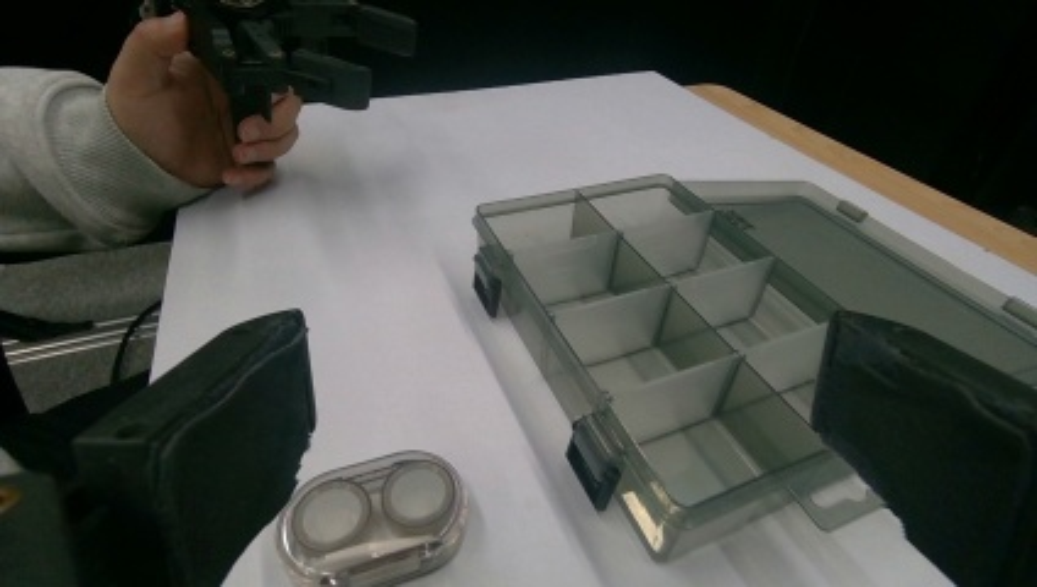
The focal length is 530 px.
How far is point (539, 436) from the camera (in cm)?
23.1
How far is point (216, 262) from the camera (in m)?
0.317
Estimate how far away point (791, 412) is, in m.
0.193
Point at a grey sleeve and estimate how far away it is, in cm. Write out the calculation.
Position in the image: (89, 194)
Edge pixels: (103, 89), (103, 245)
Size in pixels = 245 - 89 = 156 px
Real size ≈ 10.3 cm
Depth = focal length · real size / size in pixels = 530 · 10.3 / 156 = 35.0 cm
